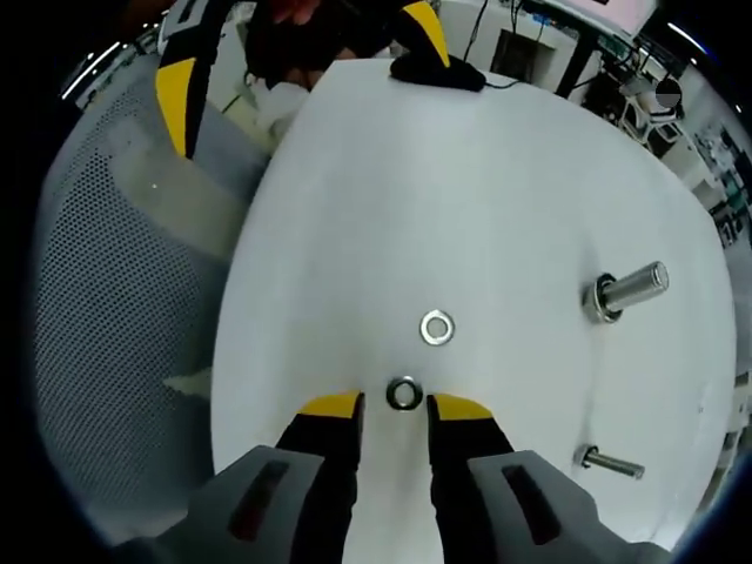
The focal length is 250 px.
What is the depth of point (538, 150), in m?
0.180
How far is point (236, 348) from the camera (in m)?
0.132
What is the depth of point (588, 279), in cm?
14.1
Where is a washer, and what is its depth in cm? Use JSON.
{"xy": [405, 394], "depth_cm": 12.4}
